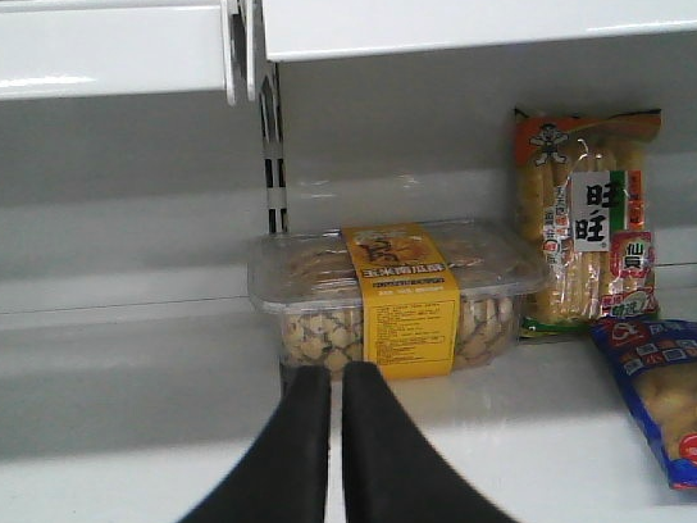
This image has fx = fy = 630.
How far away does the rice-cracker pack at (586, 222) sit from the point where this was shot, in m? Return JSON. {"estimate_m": 0.558}
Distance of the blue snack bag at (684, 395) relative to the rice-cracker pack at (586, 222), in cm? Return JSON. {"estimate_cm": 17.5}
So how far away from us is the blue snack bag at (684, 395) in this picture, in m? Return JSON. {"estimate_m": 0.437}
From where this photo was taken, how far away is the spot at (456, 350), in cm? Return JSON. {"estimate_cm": 50.0}
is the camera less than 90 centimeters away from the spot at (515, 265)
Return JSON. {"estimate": true}
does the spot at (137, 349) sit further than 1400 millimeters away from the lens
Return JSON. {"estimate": false}
